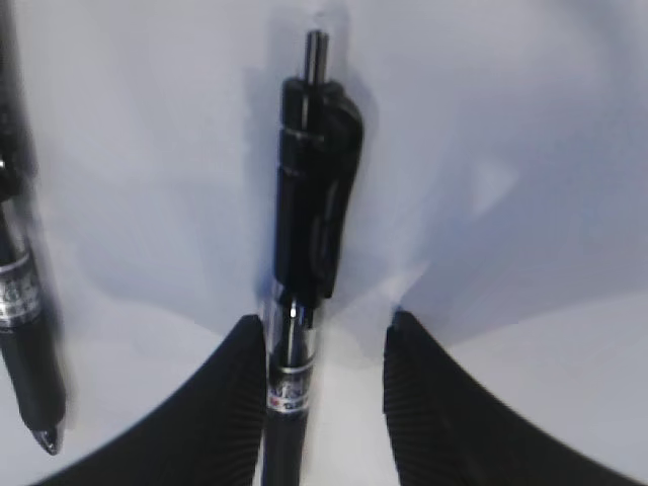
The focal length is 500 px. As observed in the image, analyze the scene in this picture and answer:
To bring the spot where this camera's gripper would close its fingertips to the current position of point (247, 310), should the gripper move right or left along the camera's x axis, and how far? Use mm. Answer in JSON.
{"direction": "left", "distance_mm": 19}

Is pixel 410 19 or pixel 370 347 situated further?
pixel 370 347

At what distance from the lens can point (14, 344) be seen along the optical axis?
5.09 inches

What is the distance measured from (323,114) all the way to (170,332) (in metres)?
0.077

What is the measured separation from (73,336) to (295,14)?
0.107 metres

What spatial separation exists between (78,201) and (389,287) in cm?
7.5

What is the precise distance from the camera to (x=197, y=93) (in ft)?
0.325

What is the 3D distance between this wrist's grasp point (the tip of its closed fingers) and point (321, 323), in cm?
0.3

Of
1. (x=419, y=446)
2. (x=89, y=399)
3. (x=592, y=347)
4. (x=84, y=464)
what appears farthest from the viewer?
(x=89, y=399)

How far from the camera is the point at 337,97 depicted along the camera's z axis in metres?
0.090

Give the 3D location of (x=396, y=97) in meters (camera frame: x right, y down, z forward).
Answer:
(0.013, -0.024, 0.094)

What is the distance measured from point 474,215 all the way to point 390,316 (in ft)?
0.108

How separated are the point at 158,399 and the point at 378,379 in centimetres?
6.6

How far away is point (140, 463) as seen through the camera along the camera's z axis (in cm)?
6.4

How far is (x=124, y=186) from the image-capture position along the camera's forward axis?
4.43 inches

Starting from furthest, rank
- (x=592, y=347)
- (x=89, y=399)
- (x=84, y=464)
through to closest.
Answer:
1. (x=89, y=399)
2. (x=592, y=347)
3. (x=84, y=464)

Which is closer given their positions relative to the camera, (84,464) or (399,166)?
(84,464)

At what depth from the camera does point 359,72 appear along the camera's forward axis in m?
0.092

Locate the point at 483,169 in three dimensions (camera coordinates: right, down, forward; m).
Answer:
(0.031, -0.011, 0.098)

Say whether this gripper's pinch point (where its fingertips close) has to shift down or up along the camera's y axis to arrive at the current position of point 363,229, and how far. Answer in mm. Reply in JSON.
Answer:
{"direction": "up", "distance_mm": 24}

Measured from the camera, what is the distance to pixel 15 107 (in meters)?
0.107

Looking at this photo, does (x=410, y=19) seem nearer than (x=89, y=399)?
Yes

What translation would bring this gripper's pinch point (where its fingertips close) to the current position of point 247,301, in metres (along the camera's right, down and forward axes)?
(-0.018, -0.006, 0.002)

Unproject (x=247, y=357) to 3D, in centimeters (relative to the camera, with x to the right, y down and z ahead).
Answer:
(-1.5, 2.6, 9.6)

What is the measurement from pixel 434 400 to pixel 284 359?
47 millimetres

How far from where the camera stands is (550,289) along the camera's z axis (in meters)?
0.109

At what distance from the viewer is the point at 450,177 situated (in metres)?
0.100
